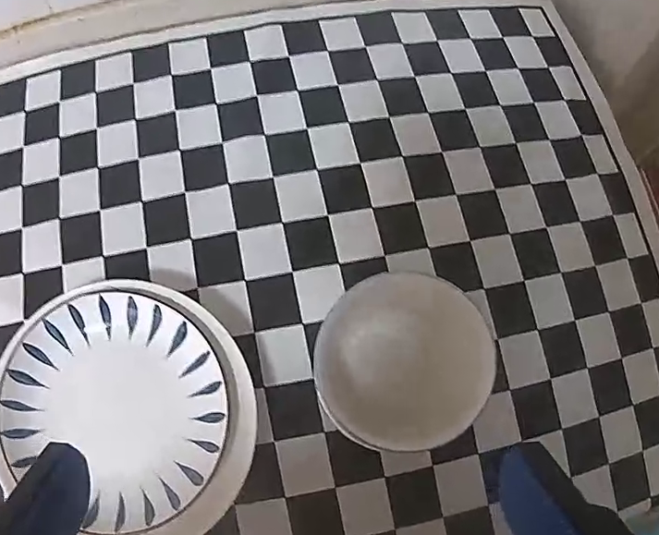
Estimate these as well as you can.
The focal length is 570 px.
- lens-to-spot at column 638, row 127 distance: 58 centimeters
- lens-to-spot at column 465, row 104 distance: 52 centimeters
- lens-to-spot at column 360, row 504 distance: 40 centimeters
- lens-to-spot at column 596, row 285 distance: 47 centimeters
